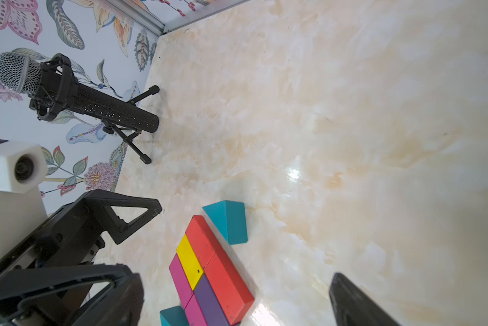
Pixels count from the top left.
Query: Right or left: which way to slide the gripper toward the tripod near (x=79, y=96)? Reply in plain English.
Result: In the photo, the tripod near (x=79, y=96) is found to the left of the gripper.
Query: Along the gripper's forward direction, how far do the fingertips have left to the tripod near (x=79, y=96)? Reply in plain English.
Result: For the fingertips to be even with the tripod near (x=79, y=96), the arm must advance 27.2cm.
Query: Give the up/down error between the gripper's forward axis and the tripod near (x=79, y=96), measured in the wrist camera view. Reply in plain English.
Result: Measured in the wrist cam image, the tripod near (x=79, y=96)'s vertical distance from the end effector's aim line is 4.6cm up.
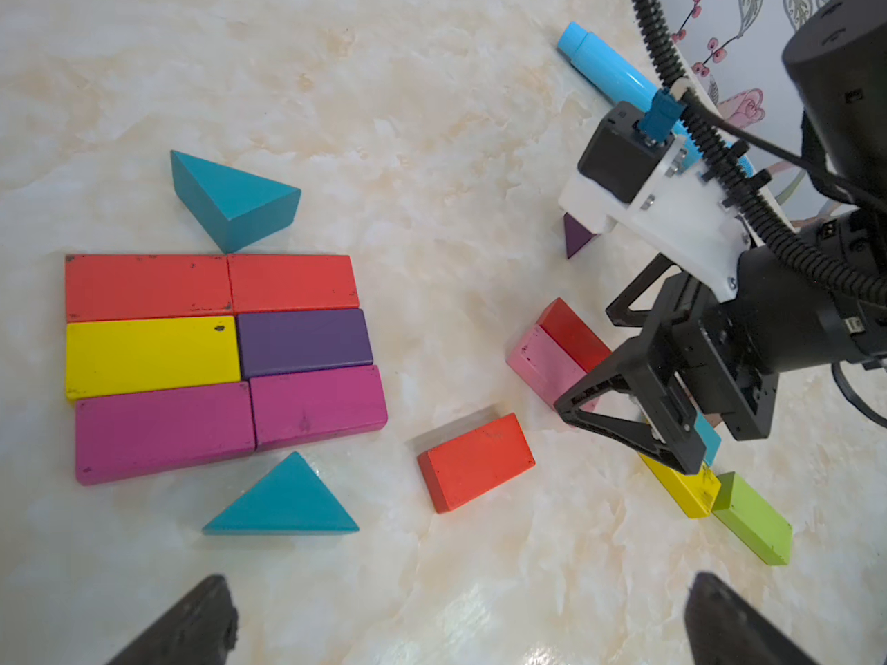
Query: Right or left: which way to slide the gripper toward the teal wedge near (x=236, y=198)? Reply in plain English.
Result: In the photo, the teal wedge near (x=236, y=198) is found to the left of the gripper.
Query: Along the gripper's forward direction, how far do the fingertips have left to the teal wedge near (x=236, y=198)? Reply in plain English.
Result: For the fingertips to be even with the teal wedge near (x=236, y=198), the arm must advance 16.1cm.
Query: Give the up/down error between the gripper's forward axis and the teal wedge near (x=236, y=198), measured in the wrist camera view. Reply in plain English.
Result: Measured in the wrist cam image, the teal wedge near (x=236, y=198)'s vertical distance from the end effector's aim line is 4.4cm up.
